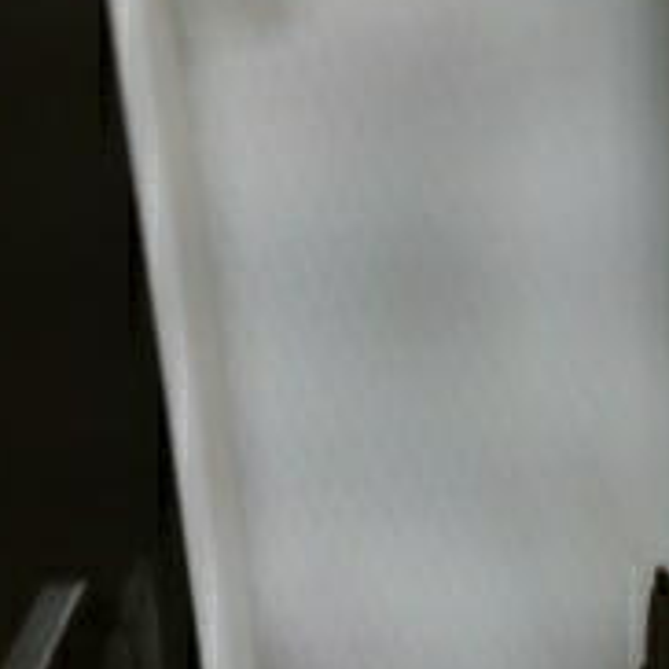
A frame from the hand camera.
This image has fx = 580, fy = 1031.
Q: Estimate depth: pixel (571, 251). Tell me briefly.
A: Roughly 0.158 m from the viewpoint.
Q: Estimate depth: pixel (391, 273). Tell me briefly.
A: Roughly 0.163 m from the viewpoint.
Q: Estimate depth: pixel (226, 167). Tell me briefly.
A: Roughly 0.163 m from the viewpoint.
